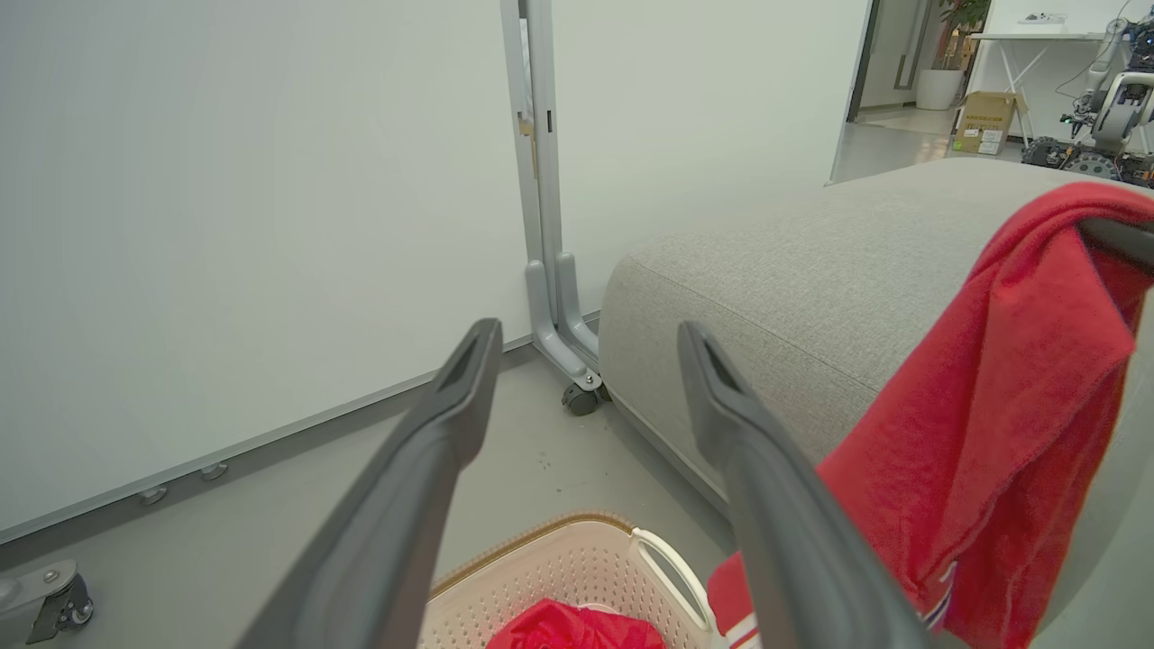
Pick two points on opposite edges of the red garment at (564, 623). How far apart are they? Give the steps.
True span ≈ 14.7 cm
Endpoints: (508, 623), (650, 623)
Span in pixels = 650 − 508 = 142 px
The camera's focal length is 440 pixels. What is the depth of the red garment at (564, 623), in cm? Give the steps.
Distance from the camera = focal length × true span ÷ span in pixels = 440 × 14.7 ÷ 142 = 45.5 cm
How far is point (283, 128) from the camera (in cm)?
55.1
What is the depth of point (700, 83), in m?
0.889
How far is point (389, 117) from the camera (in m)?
0.614
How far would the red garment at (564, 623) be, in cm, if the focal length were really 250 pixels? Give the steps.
Distance from the camera = focal length × true span ÷ span in pixels = 250 × 14.7 ÷ 142 = 25.9 cm
